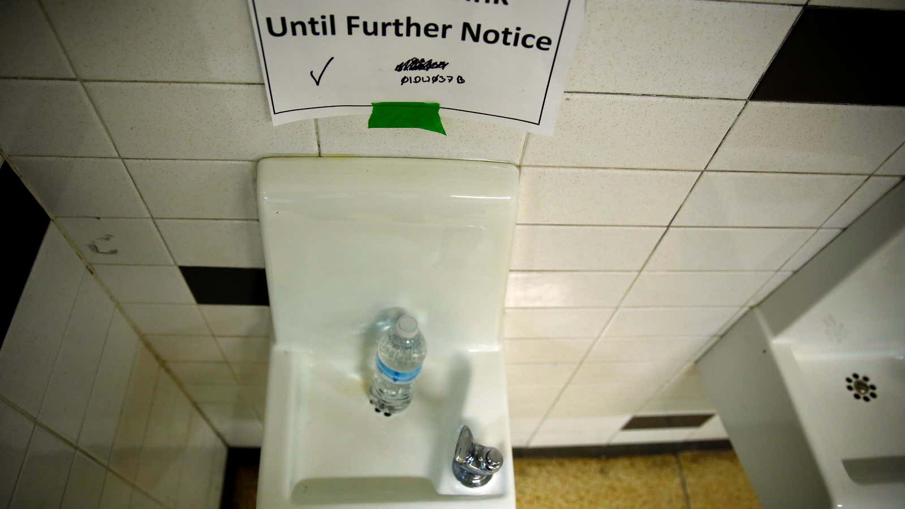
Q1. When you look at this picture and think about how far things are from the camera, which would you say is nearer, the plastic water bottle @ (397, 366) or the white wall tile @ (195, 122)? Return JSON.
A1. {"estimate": "white wall tile"}

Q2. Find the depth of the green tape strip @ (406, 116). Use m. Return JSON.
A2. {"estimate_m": 0.561}

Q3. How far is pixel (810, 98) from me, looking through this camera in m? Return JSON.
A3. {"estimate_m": 0.580}

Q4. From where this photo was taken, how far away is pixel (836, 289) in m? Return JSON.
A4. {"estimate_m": 0.734}

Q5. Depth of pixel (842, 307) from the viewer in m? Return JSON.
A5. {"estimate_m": 0.762}

